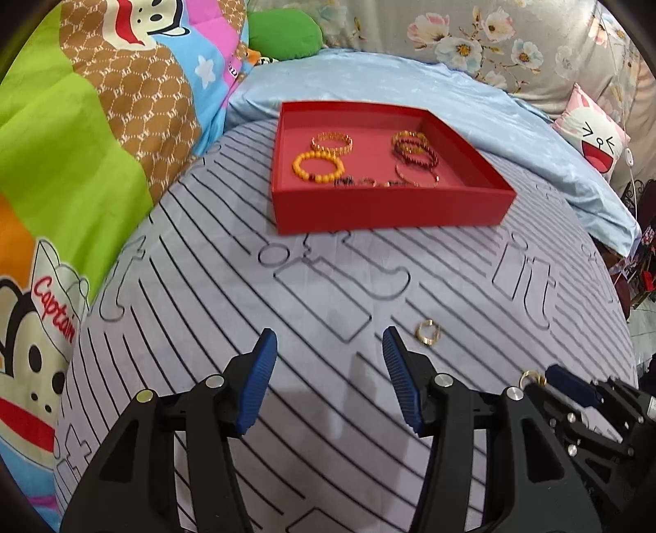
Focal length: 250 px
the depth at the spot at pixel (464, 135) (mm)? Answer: It's about 355 mm away.
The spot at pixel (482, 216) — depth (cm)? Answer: Around 22.0 cm.
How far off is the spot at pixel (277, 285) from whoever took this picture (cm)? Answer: The camera is 18.5 cm from the spot at pixel (277, 285).
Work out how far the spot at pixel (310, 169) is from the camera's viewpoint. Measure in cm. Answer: Its depth is about 27.7 cm.
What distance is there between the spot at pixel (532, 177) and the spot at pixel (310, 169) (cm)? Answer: Looks like 41.9 cm.
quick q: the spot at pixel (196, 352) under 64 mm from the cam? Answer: no
